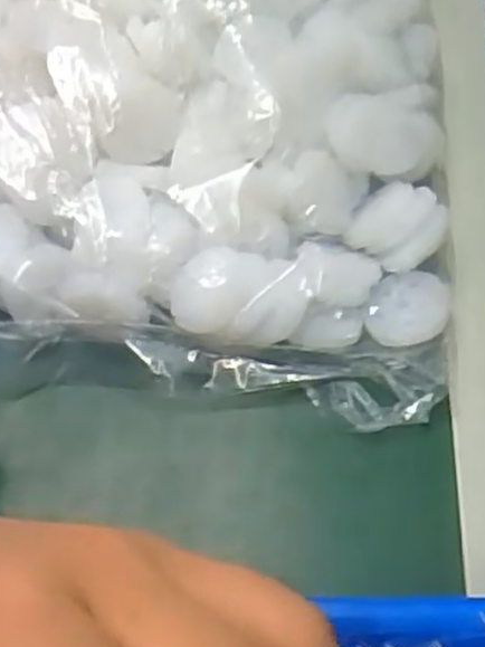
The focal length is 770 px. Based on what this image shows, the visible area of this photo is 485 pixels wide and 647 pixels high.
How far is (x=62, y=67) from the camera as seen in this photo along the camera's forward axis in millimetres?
324

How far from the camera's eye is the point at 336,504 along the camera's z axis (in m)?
0.314

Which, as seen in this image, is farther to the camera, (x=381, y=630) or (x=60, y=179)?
(x=60, y=179)

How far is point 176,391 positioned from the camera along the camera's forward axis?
321 mm

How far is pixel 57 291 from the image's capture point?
0.319m

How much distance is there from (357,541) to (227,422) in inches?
2.86

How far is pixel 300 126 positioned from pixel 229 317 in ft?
0.297

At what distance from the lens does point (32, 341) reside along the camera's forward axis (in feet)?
1.078

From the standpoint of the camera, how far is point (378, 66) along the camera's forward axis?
1.224 feet

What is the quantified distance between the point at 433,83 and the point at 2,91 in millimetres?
199

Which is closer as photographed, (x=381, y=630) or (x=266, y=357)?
(x=381, y=630)

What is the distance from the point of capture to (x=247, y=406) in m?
0.320

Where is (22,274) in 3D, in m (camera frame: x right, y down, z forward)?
(-0.090, -0.020, 0.320)

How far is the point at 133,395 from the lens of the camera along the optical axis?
1.065 feet

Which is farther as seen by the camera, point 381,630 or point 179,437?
point 179,437

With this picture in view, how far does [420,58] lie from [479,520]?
221 millimetres

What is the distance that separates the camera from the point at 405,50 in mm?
384

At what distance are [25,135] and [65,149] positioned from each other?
1.8 cm

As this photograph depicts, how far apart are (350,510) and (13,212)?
19.1cm

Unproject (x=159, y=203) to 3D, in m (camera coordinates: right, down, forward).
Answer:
(-0.035, -0.051, 0.335)

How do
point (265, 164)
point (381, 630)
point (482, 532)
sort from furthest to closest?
point (265, 164)
point (482, 532)
point (381, 630)

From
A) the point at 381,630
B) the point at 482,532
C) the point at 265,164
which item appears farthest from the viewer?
the point at 265,164

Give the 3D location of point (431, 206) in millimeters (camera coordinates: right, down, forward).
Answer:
(84, -51, 340)
